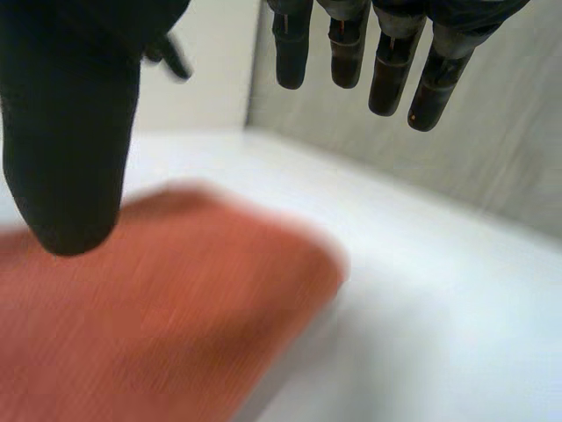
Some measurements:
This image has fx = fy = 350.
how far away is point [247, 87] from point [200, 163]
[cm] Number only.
34.0

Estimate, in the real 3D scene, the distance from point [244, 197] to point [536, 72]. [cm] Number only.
44.0

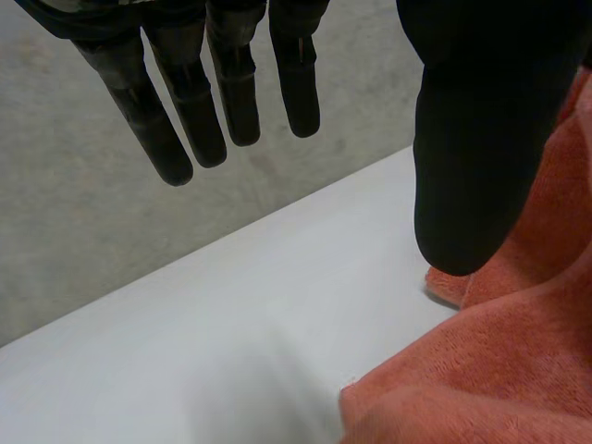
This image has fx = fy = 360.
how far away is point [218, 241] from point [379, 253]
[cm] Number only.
36.0

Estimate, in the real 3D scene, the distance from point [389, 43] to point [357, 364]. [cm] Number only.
73.5

